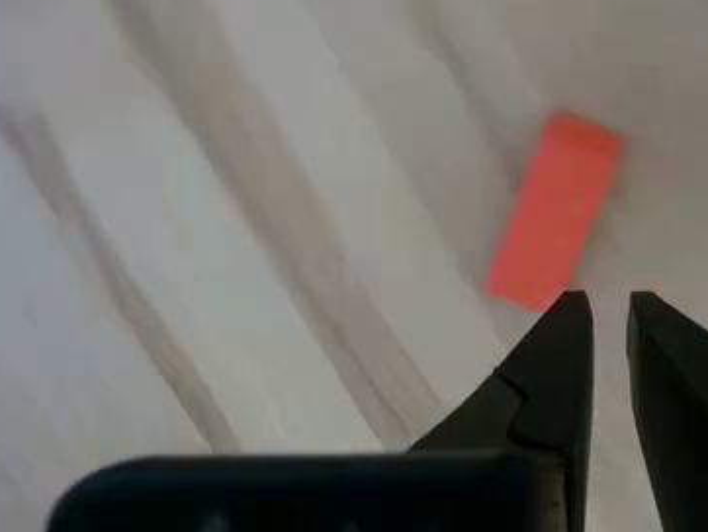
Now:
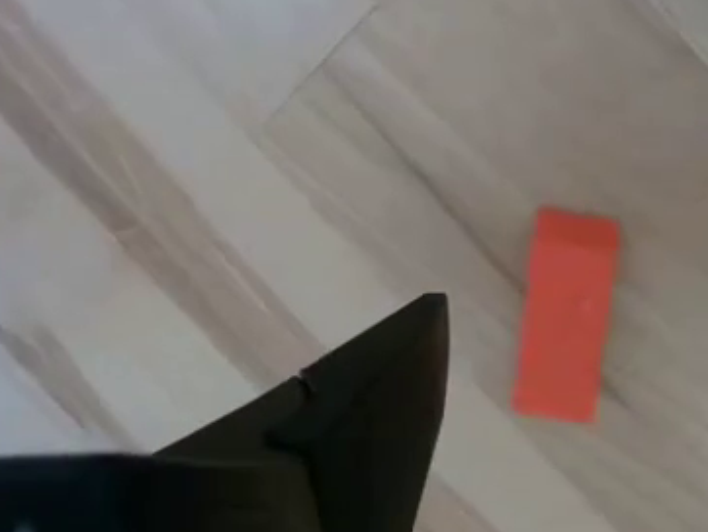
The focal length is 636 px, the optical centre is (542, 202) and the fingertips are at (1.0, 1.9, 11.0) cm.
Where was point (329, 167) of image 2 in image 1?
[363, 26]
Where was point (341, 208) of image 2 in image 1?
[365, 68]
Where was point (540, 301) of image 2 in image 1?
[532, 198]
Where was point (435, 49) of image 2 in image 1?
out of view
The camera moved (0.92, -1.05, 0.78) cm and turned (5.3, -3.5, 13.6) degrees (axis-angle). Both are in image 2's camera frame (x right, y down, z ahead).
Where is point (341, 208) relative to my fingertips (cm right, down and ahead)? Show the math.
In image 1: (365, 68)
Lens distortion: small
With the camera's turn undone = (365, 68) rotated by (-5.3, 3.5, -13.6) degrees = (389, 169)
Disparity in x = 389 - 341 = 48 px
Pixels from centre = 389 - 542 = -153 px
Depth = (focal length * move right - pixels from centre * move ahead) / disparity = (636 * 0.92 - (-153) * 0.78) / 48 = (585.12 - (-119.34)) / 48 = 704.46 / 48 = 14.7 cm
Right of the camera = (x - centre x) * depth / focal length = (341 - 542) * 14.7 / 636 = -4.6 cm
Down from the camera = (y - centre y) * depth / focal length = (208 - 202) * 14.7 / 636 = 0.1 cm
Offset = (right, down, depth) - fingertips = (-4.6, 0.1, 14.7) - (1.0, 1.9, 11.0) = (-5.6, -1.8, 3.7) cm
If I closed now, would that point be between the fingertips? no
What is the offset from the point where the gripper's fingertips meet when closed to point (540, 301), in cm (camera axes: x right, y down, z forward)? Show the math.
In image 1: (532, 198)
Lens distortion: small
With the camera's turn undone = (532, 198) rotated by (-5.3, 3.5, -13.6) degrees = (577, 254)
Disparity in y = 254 - 301 = -47 px
Pixels from centre = 254 - 202 = 52 px
Depth = (focal length * move down - pixels from centre * move ahead) / disparity = (636 * (-1.05) - 52 * 0.78) / (-47) = (-667.8 - 40.56) / (-47) = -708.36 / (-47) = 15.1 cm
Right of the camera = (x - centre x) * depth / focal length = (540 - 542) * 15.1 / 636 = 0.0 cm
Down from the camera = (y - centre y) * depth / focal length = (301 - 202) * 15.1 / 636 = 2.4 cm
Offset = (right, down, depth) - fingertips = (0.0, 2.4, 15.1) - (1.0, 1.9, 11.0) = (-1.0, 0.5, 4.1) cm
If I closed now, would that point be between the fingertips? no
